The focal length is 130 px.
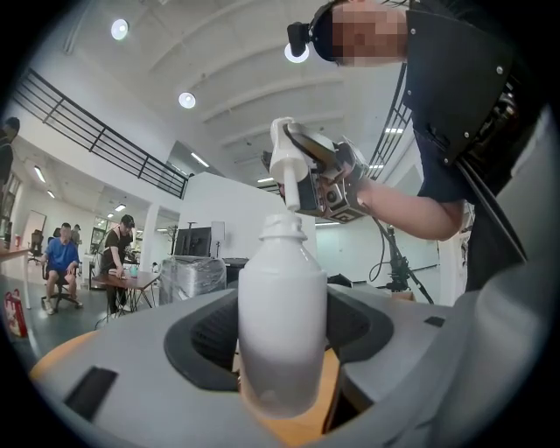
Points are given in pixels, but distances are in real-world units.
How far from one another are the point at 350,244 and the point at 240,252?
5.210 metres

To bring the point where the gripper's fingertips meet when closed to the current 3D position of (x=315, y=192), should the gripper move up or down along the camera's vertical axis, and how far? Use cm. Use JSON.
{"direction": "up", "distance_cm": 11.0}

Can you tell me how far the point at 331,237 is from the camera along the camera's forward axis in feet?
20.812

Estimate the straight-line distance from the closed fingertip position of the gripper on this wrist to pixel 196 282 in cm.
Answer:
175.2

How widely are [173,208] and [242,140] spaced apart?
521.9 cm

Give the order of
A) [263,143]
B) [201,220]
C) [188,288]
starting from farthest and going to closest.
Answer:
[263,143] → [201,220] → [188,288]

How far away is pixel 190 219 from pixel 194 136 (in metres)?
4.414

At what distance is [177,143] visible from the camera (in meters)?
5.302

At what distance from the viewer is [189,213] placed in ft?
15.171

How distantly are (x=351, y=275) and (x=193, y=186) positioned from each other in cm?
825.5

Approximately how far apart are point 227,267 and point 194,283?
97.4 centimetres

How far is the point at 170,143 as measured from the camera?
14.093 feet

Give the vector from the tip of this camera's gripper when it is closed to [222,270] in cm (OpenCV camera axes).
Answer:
(-84.1, 70.1, 168.3)

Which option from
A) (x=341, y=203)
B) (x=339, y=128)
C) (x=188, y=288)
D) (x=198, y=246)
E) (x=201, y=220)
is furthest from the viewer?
(x=339, y=128)

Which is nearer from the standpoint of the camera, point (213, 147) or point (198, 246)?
point (198, 246)

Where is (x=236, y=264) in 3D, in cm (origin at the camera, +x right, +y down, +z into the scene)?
(-79.8, 84.7, 235.4)

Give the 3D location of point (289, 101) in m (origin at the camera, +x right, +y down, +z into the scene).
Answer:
(0.466, -5.340, 4.740)

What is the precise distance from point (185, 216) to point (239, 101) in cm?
566.7

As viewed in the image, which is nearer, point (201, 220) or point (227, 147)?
point (201, 220)

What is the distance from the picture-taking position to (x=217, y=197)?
4.385 m

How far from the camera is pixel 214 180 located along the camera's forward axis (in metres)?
4.663

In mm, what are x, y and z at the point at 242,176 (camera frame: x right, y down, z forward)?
(-2819, -3433, 9811)

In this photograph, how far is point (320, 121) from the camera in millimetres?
5490

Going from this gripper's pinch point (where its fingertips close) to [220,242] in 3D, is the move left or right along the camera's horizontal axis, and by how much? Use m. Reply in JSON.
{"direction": "left", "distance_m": 1.669}

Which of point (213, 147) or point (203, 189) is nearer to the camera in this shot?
point (203, 189)

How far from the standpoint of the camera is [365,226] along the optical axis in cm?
596.0

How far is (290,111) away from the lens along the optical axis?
16.995 feet
